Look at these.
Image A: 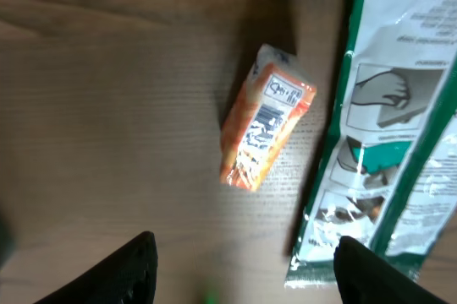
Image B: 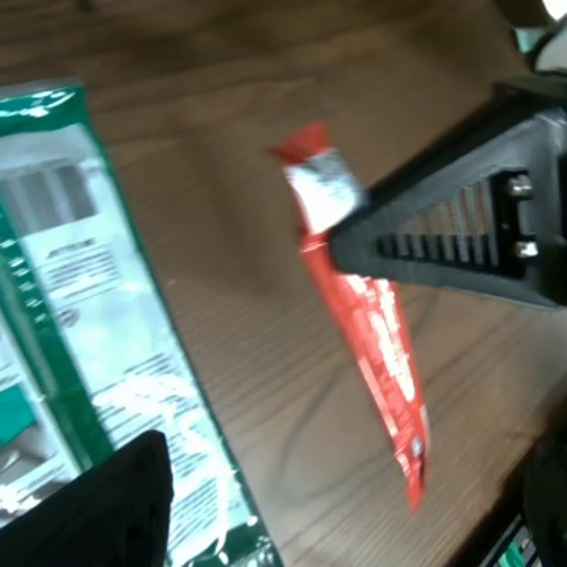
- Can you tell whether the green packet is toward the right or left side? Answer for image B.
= left
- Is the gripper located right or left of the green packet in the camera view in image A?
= left
